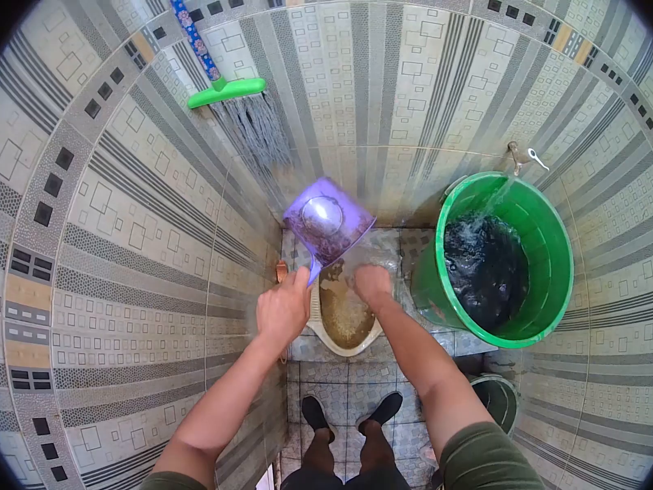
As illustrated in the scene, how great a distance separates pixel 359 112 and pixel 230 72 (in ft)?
0.988

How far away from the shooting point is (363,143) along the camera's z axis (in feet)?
2.047

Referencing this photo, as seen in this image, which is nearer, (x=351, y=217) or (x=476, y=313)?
(x=351, y=217)

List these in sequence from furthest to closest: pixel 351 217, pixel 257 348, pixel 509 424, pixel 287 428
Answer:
1. pixel 287 428
2. pixel 509 424
3. pixel 351 217
4. pixel 257 348

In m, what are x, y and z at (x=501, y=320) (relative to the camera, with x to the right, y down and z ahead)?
(0.589, 0.251, 0.667)

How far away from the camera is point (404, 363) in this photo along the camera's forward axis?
375 millimetres

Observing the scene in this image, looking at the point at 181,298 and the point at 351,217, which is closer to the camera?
the point at 351,217

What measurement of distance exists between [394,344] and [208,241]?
48.2cm

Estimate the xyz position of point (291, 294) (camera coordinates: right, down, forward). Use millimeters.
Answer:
(-56, 79, 395)

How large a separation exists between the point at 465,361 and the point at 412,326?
1243 millimetres

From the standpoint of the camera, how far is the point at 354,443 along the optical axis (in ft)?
3.360

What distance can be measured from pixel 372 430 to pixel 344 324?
0.532 metres

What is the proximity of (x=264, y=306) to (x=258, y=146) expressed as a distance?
0.397 metres

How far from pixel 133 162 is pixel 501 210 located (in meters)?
1.061

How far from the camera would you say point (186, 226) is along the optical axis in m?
0.483

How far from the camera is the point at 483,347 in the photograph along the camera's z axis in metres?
0.959

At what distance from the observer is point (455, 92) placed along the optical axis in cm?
41.6

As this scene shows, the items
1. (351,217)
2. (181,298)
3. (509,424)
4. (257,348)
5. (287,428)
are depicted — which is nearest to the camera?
(257,348)

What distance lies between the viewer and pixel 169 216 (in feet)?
1.383

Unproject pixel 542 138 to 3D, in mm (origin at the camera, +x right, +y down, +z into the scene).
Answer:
(603, -309, 459)

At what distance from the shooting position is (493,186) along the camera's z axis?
63.6 centimetres

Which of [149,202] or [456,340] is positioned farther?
[456,340]

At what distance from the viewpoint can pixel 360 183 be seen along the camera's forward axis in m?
0.826
